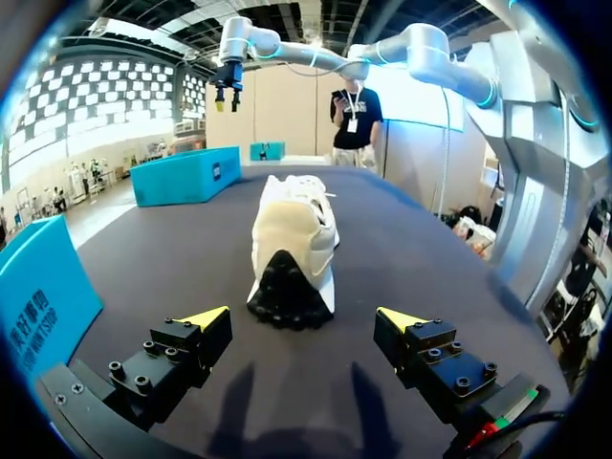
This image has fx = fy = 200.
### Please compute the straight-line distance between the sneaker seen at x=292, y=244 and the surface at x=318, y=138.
2.302 m

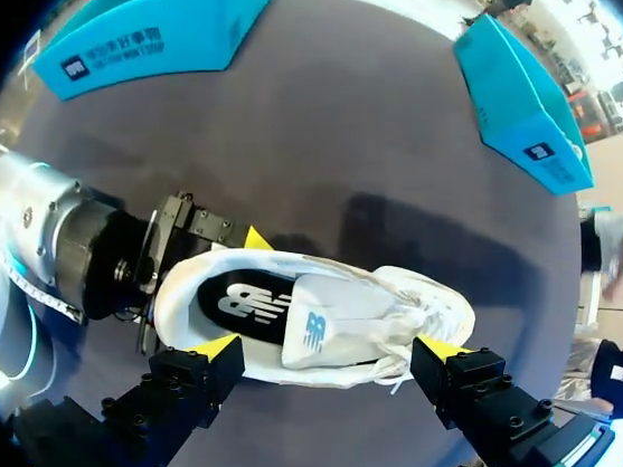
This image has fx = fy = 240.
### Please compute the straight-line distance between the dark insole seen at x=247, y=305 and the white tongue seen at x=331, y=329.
0.070 m

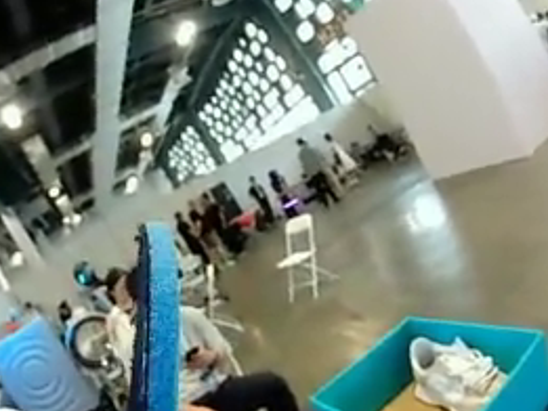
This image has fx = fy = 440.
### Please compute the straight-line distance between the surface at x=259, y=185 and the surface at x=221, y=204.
0.765 m

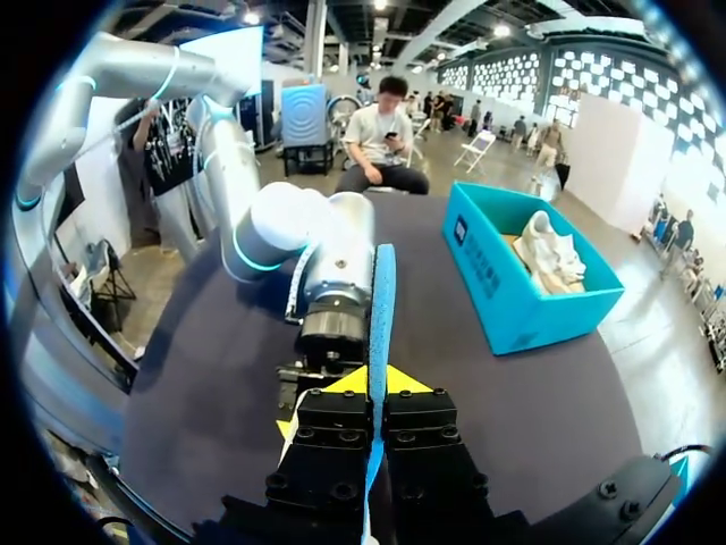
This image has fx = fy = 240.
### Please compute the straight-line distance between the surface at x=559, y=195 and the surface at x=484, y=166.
1.756 m

